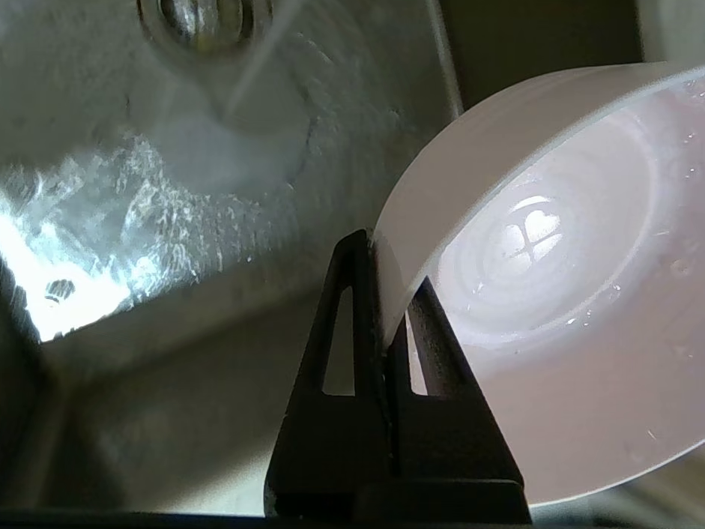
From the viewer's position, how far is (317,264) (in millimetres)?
501

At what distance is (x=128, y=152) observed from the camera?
0.417 m

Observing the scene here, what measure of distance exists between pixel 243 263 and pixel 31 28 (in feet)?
0.857

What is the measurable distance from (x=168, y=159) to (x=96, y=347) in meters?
0.181

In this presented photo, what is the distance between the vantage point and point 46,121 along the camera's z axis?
0.388m

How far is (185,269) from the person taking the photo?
0.445m

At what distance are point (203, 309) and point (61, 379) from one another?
0.443ft

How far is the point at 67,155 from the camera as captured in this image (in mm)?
397

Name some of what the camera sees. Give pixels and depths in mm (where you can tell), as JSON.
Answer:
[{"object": "steel sink", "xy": [171, 175], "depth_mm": 434}, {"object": "pale pink bowl", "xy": [598, 279]}]

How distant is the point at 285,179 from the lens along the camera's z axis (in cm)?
48.0

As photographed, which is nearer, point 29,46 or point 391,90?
point 29,46

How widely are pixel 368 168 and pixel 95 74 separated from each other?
270mm

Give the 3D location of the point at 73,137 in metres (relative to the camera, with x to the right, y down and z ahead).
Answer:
(-0.237, -0.108, 0.397)

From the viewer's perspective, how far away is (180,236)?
441 millimetres

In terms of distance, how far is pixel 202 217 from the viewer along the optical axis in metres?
0.448

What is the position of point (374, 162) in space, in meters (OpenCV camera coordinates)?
(0.023, -0.109, 0.522)

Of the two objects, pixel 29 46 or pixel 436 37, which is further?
pixel 436 37
